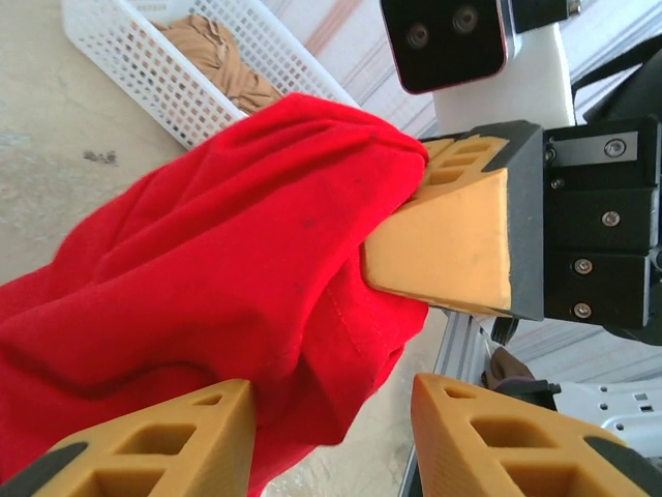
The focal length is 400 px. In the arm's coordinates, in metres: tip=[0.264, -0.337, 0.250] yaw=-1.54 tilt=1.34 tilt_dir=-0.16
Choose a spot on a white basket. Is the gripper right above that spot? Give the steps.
White basket: at (114, 31)
Going straight down, the gripper lands at: (328, 394)
Offset right in the picture: about -0.145 m
Offset up in the picture: about 0.369 m
Picture right, in the arm's axes = (cos(yaw), sin(yaw)) = (cos(-1.54), sin(-1.54)) = (0.031, -1.000)
Picture up, in the arm's axes = (-sin(yaw), cos(yaw)) = (1.000, 0.031)
Move = offset right * picture right + offset up * picture up = -0.145 * (0.031, -1.000) + 0.369 * (1.000, 0.031) = (0.365, 0.156) m
New position = tip + move = (0.264, -0.337) + (0.365, 0.156) = (0.629, -0.181) m
Distance to move = sqrt(0.365^2 + 0.156^2) = 0.397 m
Lined up (within 0.02 m)? 0.397 >= 0.02, so no
